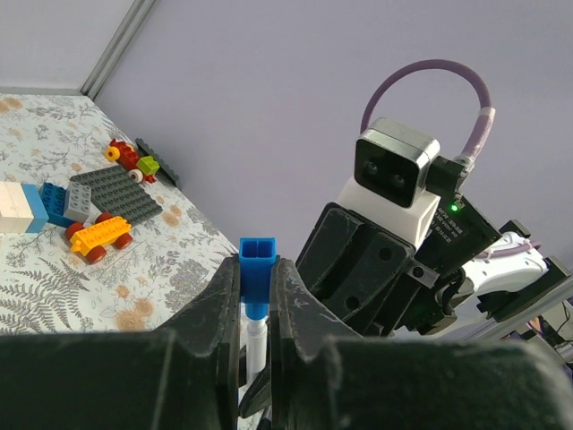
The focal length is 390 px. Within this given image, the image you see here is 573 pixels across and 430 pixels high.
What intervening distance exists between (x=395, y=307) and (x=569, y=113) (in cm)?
69.7

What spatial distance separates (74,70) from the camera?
824 mm

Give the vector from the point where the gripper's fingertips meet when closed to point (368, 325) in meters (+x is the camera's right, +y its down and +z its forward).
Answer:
(0.059, 0.046, 0.083)

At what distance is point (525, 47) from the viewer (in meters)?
0.708

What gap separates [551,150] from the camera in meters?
0.742

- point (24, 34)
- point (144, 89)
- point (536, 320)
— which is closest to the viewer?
point (24, 34)

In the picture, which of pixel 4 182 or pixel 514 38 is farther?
pixel 514 38

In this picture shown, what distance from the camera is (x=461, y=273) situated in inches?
13.49

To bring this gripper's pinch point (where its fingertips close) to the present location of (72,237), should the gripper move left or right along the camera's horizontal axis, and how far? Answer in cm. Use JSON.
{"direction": "left", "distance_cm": 29.4}

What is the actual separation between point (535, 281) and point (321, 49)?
56.0 cm

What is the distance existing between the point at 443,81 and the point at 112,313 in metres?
0.701

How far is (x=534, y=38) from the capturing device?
2.303 ft

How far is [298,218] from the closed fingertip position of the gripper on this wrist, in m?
0.734

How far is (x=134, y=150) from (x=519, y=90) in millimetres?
772

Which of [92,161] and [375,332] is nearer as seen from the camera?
[375,332]

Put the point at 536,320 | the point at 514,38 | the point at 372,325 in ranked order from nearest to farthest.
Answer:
1. the point at 372,325
2. the point at 514,38
3. the point at 536,320

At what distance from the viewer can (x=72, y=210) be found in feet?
1.765

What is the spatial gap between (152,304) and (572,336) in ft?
3.214

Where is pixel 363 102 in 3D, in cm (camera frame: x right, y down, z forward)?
(15.5, -22.7, 79.0)

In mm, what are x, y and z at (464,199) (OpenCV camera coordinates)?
(127, -11, 282)

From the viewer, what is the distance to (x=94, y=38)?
0.798m

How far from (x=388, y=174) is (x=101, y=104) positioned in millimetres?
891

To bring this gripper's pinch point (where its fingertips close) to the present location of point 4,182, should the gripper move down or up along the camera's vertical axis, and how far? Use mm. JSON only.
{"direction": "up", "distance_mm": 64}

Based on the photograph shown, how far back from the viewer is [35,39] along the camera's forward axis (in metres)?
0.675

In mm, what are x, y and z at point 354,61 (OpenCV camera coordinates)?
(133, -305, 774)

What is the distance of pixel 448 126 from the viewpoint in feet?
2.507

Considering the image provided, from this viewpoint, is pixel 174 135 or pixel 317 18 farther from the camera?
pixel 174 135
